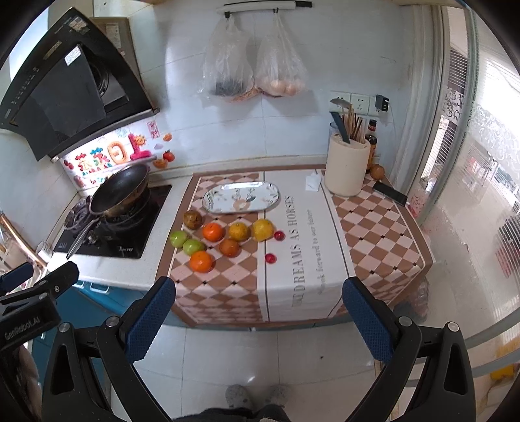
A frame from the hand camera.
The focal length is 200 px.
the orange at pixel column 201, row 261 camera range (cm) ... 52.1
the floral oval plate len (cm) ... 27.8
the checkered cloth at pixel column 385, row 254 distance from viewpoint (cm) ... 51.7
